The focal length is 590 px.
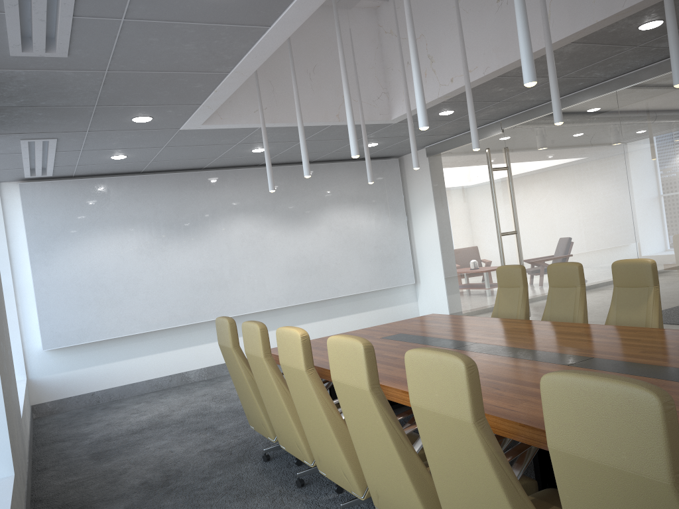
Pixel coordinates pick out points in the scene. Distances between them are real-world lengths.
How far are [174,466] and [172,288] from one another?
4161 mm

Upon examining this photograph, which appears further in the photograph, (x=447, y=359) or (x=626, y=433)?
(x=447, y=359)

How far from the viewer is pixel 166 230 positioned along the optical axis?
31.0 ft

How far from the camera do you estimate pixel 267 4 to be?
12.4 ft

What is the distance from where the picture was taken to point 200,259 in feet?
31.7

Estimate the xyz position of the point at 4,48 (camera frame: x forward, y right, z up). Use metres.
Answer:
(3.90, -2.22, 1.37)

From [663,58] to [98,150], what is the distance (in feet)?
22.2

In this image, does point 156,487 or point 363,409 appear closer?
point 363,409

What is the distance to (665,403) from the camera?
1.57 m

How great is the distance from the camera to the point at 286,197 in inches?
410

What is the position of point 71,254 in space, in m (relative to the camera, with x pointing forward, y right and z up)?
(8.79, -4.00, 0.00)

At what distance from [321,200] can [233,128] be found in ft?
12.1

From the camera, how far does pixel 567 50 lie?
5781mm

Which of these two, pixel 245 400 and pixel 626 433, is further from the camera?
pixel 245 400

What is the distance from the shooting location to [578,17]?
5173mm

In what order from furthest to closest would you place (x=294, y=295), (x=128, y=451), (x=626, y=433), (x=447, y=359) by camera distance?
(x=294, y=295) > (x=128, y=451) > (x=447, y=359) > (x=626, y=433)

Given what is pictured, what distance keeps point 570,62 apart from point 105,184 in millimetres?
6750

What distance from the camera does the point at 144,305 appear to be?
30.3 feet

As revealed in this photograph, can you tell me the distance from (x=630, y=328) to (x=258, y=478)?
339 centimetres

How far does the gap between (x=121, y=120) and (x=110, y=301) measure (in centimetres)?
380

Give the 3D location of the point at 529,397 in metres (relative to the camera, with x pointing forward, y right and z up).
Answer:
(3.34, 1.08, -0.81)

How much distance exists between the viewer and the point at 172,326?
940cm

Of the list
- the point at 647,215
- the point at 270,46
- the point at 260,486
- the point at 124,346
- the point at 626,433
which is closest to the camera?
the point at 626,433
